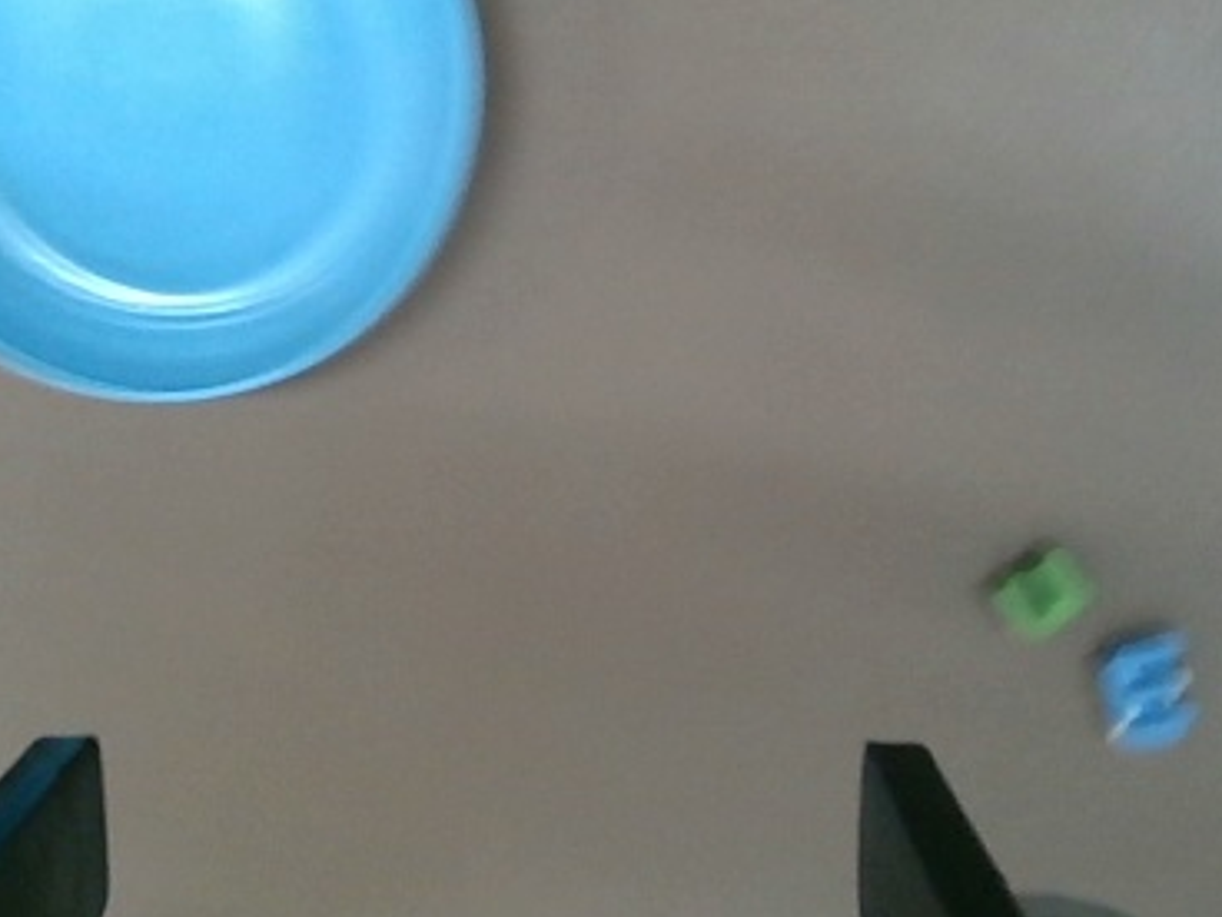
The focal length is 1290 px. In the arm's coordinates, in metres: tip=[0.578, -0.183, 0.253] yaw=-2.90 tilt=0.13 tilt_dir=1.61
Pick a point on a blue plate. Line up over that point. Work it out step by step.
Blue plate: at (134, 21)
Where the gripper would land: (550, 348)
Gap right in the picture ≈ -0.123 m
Gap up in the picture ≈ 0.107 m
Picture right, in the arm's axes = (cos(yaw), sin(yaw)) = (cos(-2.90), sin(-2.90)) = (-0.971, -0.239)
Picture up, in the arm's axes = (-sin(yaw), cos(yaw)) = (0.239, -0.971)
Move = gap right × picture right + gap up × picture up = -0.123 × (-0.971, -0.239) + 0.107 × (0.239, -0.971) = (0.145, -0.074) m
New position = tip + move = (0.578, -0.183) + (0.145, -0.074) = (0.723, -0.257) m
Length of the move = √(0.145² + (-0.074)²) = 0.163 m
Lined up before the move (within 0.02 m)? 0.163 ≥ 0.02, so no
